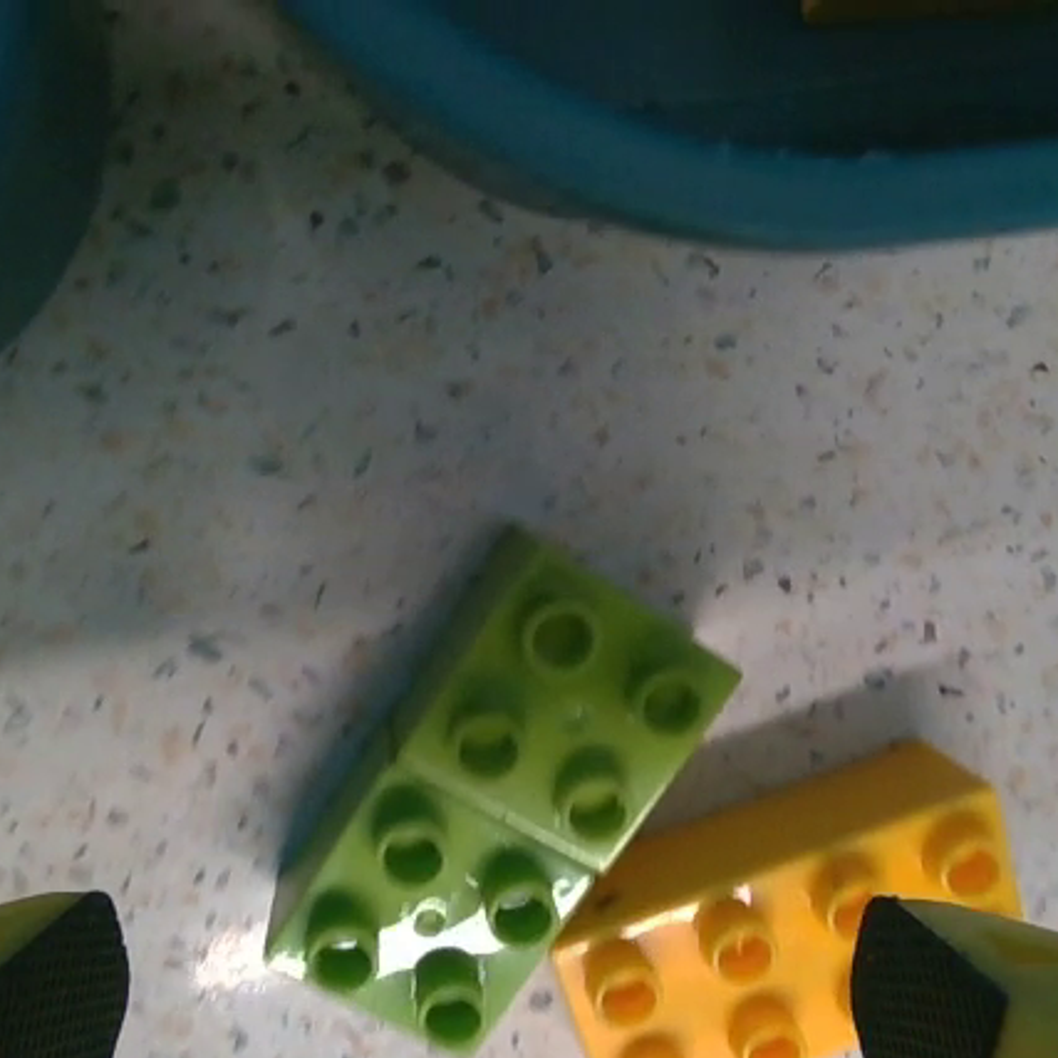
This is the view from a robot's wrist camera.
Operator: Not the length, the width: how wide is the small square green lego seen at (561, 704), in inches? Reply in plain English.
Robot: I'd say 1.3 inches.
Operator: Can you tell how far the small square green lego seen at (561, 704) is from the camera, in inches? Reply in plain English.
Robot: Roughly 4.7 inches from the viewpoint.
